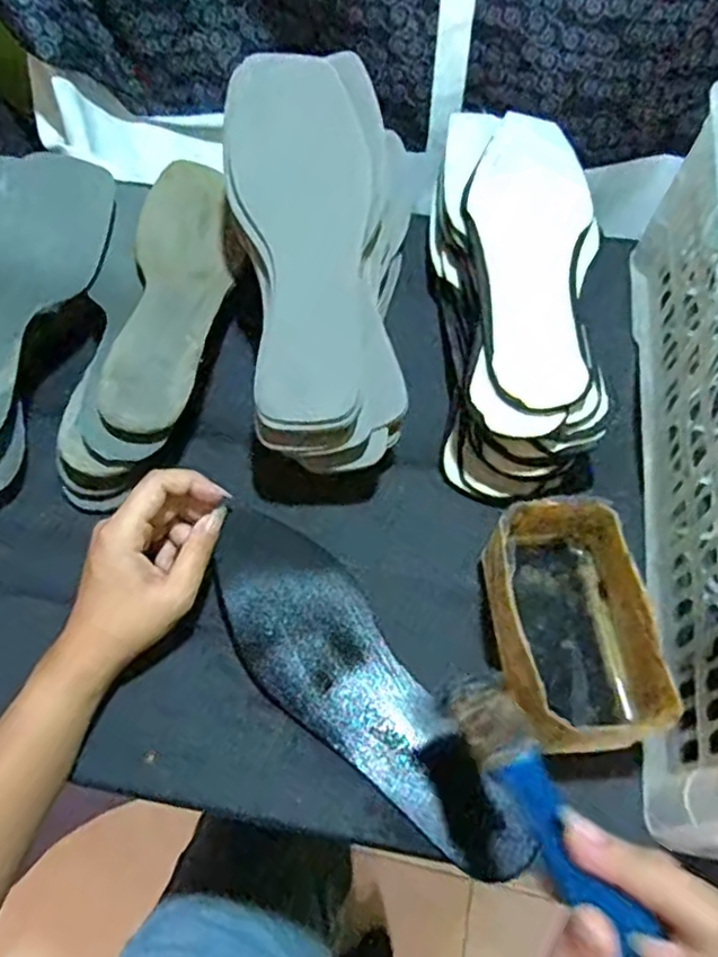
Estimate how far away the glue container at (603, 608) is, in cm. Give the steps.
Edge pixels: (532, 500), (612, 751)
Actual size ≈ 14.6 cm
Size in the image = √((612 − 532)² + (751 − 500)²) = 263 px
Focal length ≈ 700 px
Depth = focal length × actual size ÷ size in the image = 700 × 14.6 ÷ 263 = 38.9 cm
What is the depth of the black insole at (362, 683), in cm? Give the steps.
Edge pixels: (230, 508), (490, 881)
Actual size ≈ 25.5 cm
Size in the image = √((490 − 230)² + (881 − 508)²) = 455 px
Depth = focal length × actual size ÷ size in the image = 700 × 25.5 ÷ 455 = 39.2 cm
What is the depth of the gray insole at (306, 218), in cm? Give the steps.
Edge pixels: (297, 54), (297, 429)
Actual size ≈ 22.9 cm
Size in the image = 429 − 54 = 375 px
Depth = focal length × actual size ÷ size in the image = 700 × 22.9 ÷ 375 = 42.7 cm
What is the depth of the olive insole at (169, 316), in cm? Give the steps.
Edge pixels: (204, 165), (137, 440)
Actual size ≈ 19.8 cm
Size in the image = √((204 − 137)² + (440 − 165)²) = 283 px
Depth = focal length × actual size ÷ size in the image = 700 × 19.8 ÷ 283 = 49.0 cm
